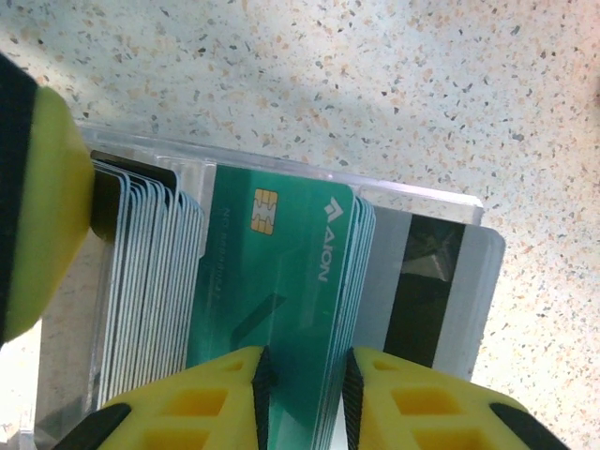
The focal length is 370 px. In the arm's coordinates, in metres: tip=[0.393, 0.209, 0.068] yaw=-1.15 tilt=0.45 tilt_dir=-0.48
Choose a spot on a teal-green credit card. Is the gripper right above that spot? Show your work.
Teal-green credit card: at (272, 288)
Where the gripper would land: (306, 365)
Gap right in the image ≈ -0.008 m
Gap up in the image ≈ 0.020 m
Image right, in the arm's axes = (cos(yaw), sin(yaw)) = (cos(-1.15), sin(-1.15)) = (0.408, -0.913)
Image up, in the arm's axes = (-sin(yaw), cos(yaw)) = (0.913, 0.408)
Move = gap right × image right + gap up × image up = -0.008 × (0.408, -0.913) + 0.020 × (0.913, 0.408) = (0.015, 0.015) m
Goal = tip + move = (0.393, 0.209) + (0.015, 0.015) = (0.408, 0.224) m
Distance to move = √(0.015² + 0.015²) = 0.021 m
Lined up (within 0.02 m)? 0.021 ≥ 0.02, so no
